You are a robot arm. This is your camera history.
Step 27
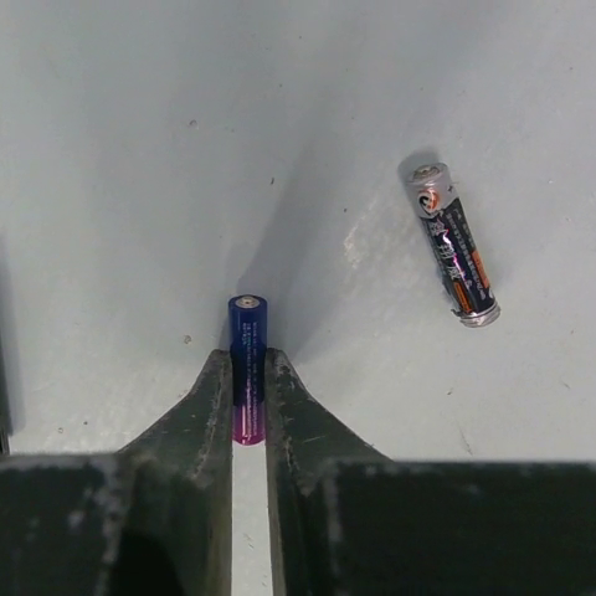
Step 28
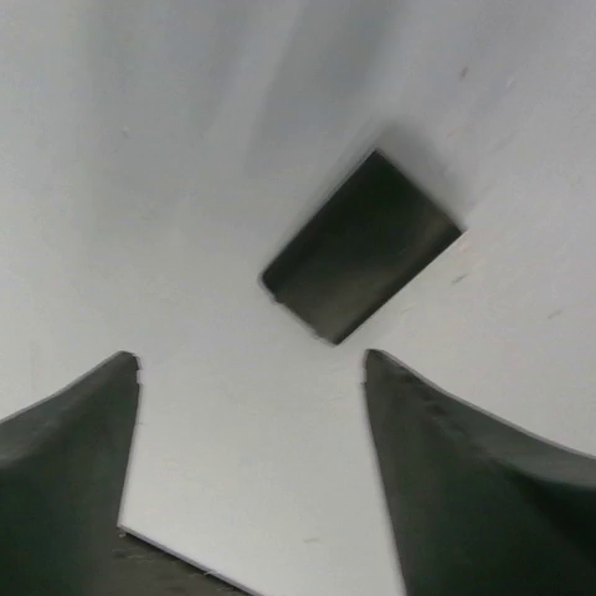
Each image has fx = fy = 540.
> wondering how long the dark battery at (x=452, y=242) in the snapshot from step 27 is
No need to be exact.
0.04 meters
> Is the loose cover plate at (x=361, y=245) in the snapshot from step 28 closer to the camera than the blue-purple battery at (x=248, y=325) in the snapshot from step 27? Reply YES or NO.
NO
